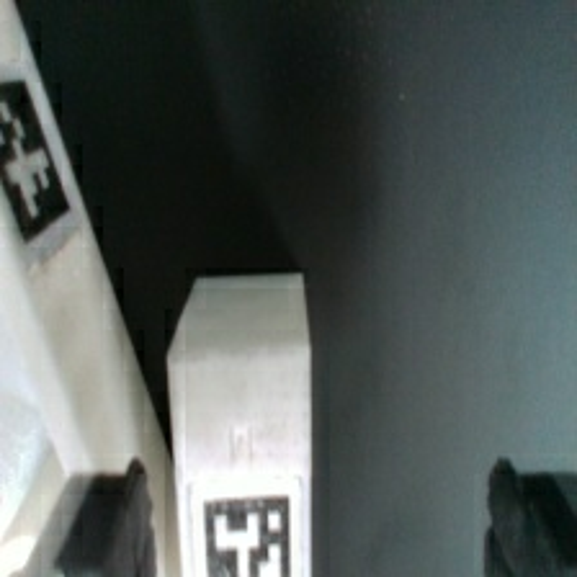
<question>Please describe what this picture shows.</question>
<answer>A close view from a gripper-mounted camera shows pale, block-like pieces bearing black-and-white square markers against a dark surface, with dark gripper fingertips at the lower edges.</answer>
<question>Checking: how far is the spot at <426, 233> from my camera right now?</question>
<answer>11.4cm.</answer>
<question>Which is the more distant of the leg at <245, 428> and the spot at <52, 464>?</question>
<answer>The spot at <52, 464>.</answer>
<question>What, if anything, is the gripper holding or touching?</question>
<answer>The gripper does not appear to be holding anything between its fingers, although it cannot be determined whether the left finger is touching a white piece.</answer>
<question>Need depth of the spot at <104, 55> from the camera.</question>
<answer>10.3cm.</answer>
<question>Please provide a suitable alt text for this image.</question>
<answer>White pieces with printed square markers on a dark surface, seen from a gripper camera.</answer>
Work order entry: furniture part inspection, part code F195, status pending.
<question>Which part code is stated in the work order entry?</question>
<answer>Part code F195</answer>
